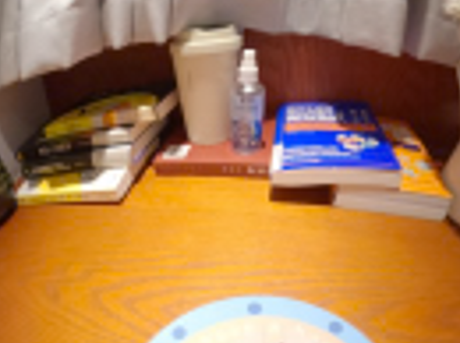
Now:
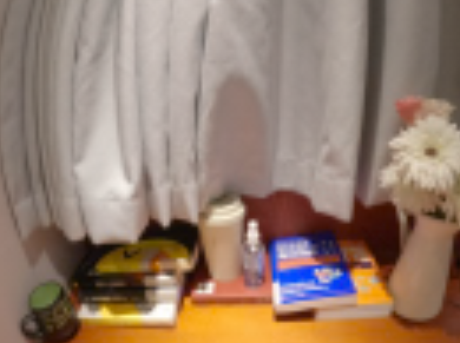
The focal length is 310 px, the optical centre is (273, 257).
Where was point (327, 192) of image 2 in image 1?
[364, 14]
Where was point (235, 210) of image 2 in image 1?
[225, 36]
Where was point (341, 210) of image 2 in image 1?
[385, 38]
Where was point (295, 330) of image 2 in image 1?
[299, 217]
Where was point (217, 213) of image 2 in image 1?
[198, 37]
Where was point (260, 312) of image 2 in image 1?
[249, 188]
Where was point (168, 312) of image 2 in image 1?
[115, 181]
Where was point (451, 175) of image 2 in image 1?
out of view
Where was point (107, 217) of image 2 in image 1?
[40, 39]
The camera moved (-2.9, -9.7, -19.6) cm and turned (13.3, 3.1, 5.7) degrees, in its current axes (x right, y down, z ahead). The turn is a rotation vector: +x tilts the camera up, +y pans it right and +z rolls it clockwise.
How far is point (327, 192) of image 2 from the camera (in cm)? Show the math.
In image 1: (364, 14)
Lens distortion: too large to triangulate
Depth by eye ≈ 49.2 cm
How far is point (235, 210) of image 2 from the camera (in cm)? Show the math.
In image 1: (225, 36)
Lens distortion: too large to triangulate
Depth by eye ≈ 53.5 cm
